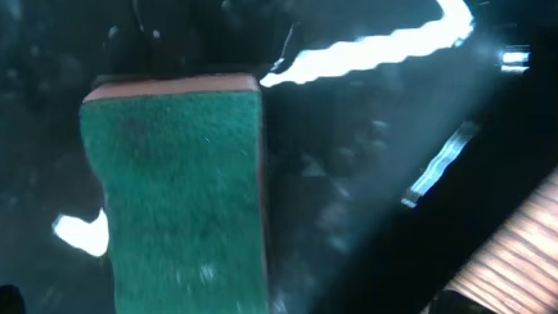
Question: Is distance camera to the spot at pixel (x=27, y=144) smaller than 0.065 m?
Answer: nope

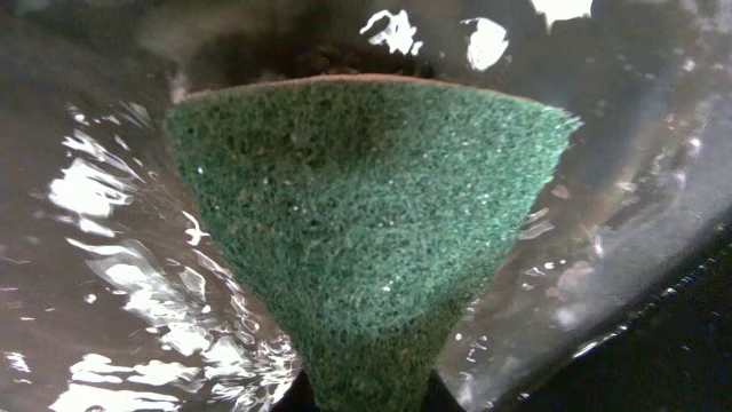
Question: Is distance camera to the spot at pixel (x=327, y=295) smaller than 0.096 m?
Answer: yep

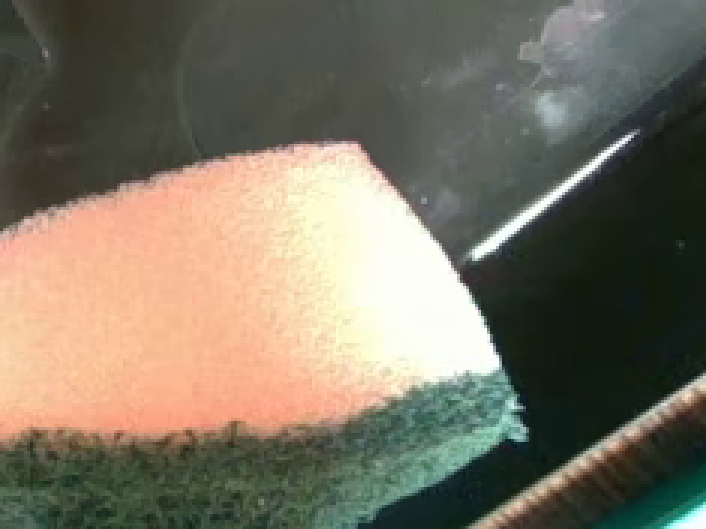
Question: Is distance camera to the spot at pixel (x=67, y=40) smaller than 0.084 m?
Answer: nope

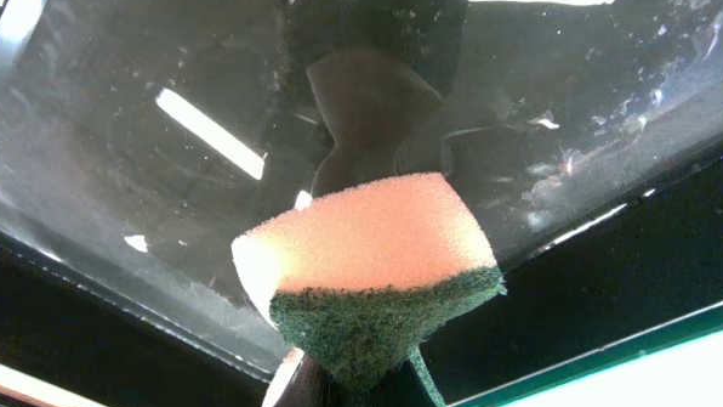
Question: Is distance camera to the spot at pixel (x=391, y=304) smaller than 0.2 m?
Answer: yep

